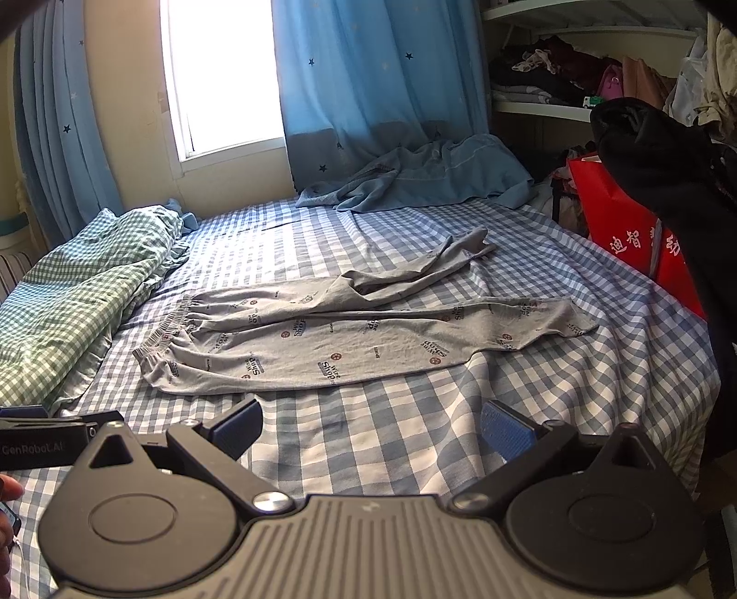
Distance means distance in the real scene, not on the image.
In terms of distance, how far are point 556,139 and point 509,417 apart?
5.647 feet

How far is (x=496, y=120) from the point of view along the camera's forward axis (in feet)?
4.38

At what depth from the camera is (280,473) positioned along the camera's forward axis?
36.4 cm

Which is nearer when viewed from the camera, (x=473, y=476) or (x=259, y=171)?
(x=473, y=476)

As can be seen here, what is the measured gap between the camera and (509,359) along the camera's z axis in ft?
1.60

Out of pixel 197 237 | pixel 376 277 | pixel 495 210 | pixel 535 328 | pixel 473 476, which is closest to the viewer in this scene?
pixel 473 476

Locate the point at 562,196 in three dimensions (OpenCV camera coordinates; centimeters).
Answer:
(68.5, -44.6, 103.4)

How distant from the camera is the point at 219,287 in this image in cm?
79.1

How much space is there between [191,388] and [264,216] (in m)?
0.93

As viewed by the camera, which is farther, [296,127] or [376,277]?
[296,127]

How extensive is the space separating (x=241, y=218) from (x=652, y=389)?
1.41 meters

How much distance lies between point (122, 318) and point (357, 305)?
602 mm

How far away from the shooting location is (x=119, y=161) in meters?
1.09

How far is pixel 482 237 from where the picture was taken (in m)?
0.83

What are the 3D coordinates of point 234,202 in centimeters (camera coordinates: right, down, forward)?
(-60.9, -52.5, 137.2)

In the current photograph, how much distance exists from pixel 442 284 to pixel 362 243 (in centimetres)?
29.6

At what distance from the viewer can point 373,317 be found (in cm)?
61.3

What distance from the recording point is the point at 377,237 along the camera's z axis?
37.23 inches

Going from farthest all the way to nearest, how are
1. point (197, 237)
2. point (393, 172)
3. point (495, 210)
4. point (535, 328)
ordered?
point (393, 172) → point (197, 237) → point (495, 210) → point (535, 328)

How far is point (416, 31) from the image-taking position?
112.1 centimetres

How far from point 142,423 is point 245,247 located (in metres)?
0.68

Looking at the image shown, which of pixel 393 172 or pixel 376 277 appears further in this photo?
pixel 393 172

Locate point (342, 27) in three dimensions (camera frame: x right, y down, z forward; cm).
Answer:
(-12.5, -124.9, 105.7)
